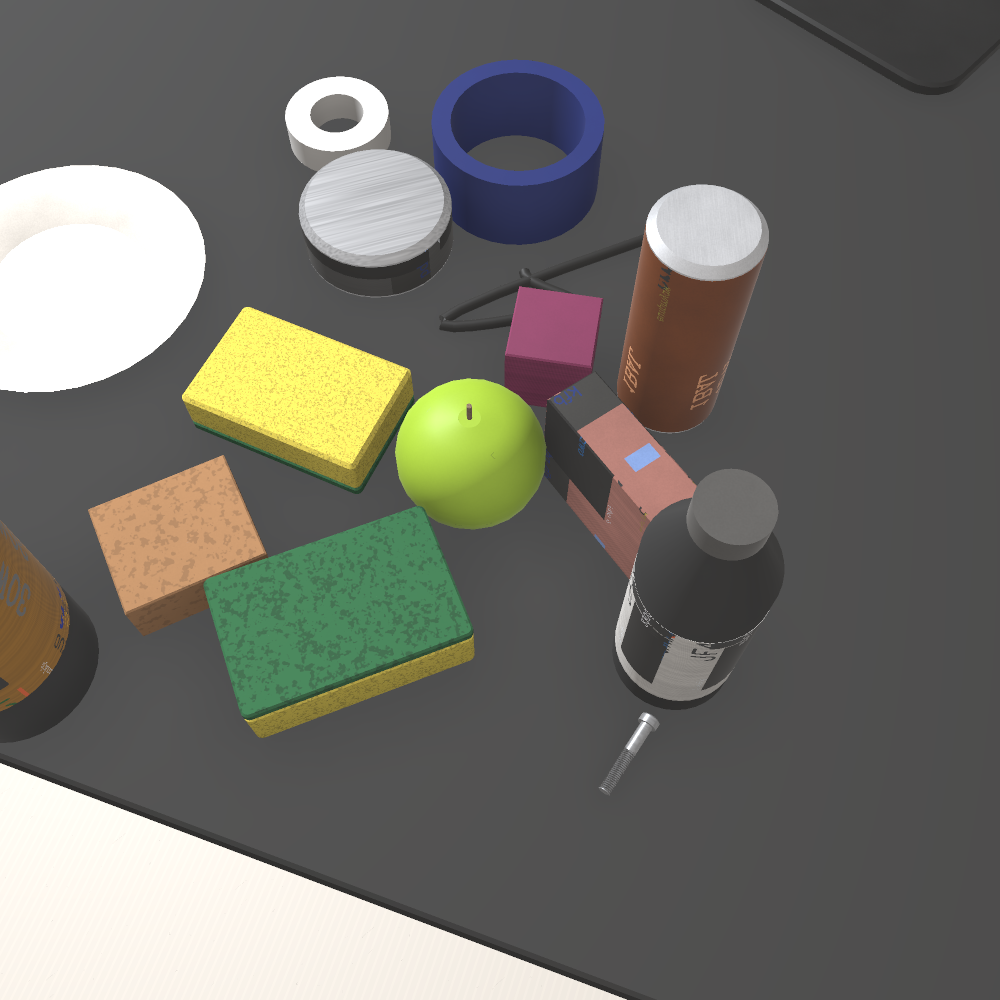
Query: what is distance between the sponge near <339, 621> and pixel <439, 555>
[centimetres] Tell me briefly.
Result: Around 5.5 cm.
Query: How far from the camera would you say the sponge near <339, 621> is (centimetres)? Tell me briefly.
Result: Estimated at 48.2 cm.
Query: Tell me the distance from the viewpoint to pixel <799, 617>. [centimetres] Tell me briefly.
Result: About 52.2 cm from the camera.
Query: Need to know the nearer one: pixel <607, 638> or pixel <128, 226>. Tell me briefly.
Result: pixel <607, 638>
